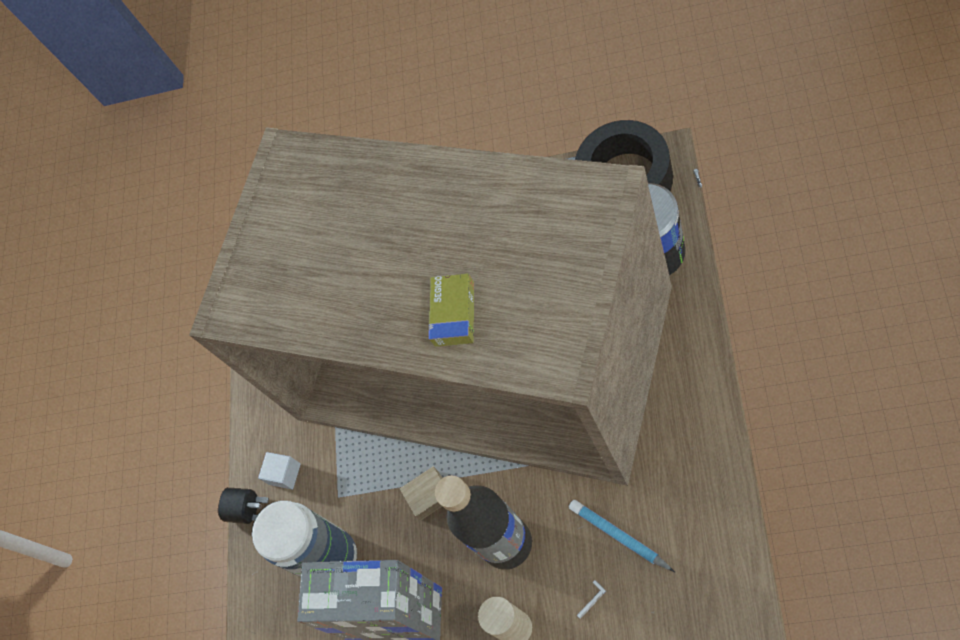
### what's the real distance the bottle at 484,523 to the box at 369,600
Report lengths in centimetres. Number only.
13.6

### Seen from the camera, which is farther off, the bottle at 484,523 or the charger at 239,505?
charger

### Let me know the depth of the jar at 299,537. Report lengths in centimetres. Number only.
115.9

### At what distance from the camera does the box at 369,600 appear? Report lengths in centimetres. Number only.
109.9

### Using depth, how far is the charger at 239,505 from the jar at 299,537? Report lengths in centimetres. Number only.
18.1

### What's the extra depth of point 370,397 beyond point 505,322? Report lengths in centimetres. Number only.
30.3

